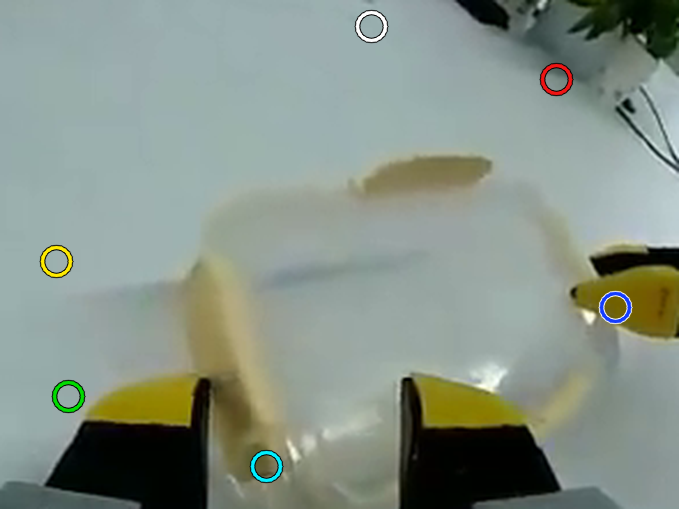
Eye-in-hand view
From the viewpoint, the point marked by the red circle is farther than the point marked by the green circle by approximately 42.6cm.
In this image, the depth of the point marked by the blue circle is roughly 17.4cm.
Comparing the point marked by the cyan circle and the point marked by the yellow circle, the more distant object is the point marked by the yellow circle.
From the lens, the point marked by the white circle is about 41.4cm away.
